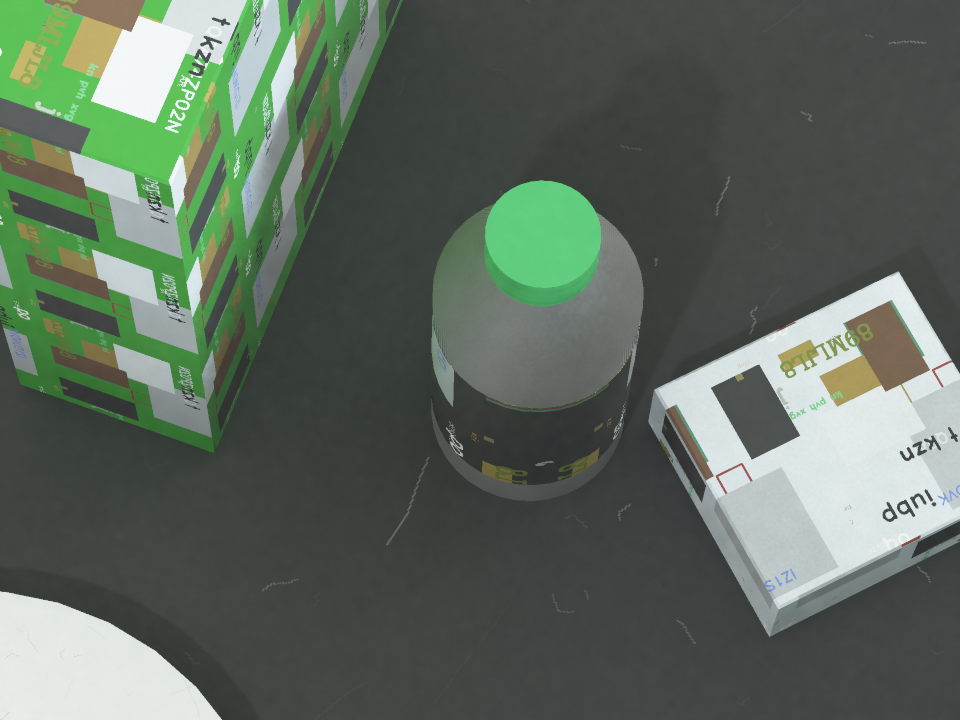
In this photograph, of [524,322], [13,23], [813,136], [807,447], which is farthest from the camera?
[813,136]

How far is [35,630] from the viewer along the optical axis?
1000 mm

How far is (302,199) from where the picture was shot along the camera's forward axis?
3.407 ft

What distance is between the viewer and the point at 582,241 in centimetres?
92.0

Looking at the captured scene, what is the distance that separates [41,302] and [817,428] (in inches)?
8.77

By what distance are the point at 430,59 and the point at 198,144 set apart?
8.90 inches

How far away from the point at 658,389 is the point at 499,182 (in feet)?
0.306

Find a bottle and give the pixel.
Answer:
(533, 342)

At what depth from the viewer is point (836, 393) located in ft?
3.342

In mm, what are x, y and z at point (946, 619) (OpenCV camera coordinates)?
(134, 75, 1026)

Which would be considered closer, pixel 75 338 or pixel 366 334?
pixel 75 338

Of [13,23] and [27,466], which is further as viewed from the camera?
[27,466]

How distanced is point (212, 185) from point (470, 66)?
19.8 centimetres

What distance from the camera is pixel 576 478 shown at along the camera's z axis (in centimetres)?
102.8

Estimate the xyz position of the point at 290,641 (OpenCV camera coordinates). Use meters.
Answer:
(-0.054, 0.081, 1.021)

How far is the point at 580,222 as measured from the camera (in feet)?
3.025

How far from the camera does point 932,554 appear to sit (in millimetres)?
1031

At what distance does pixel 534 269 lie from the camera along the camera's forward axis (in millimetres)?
917
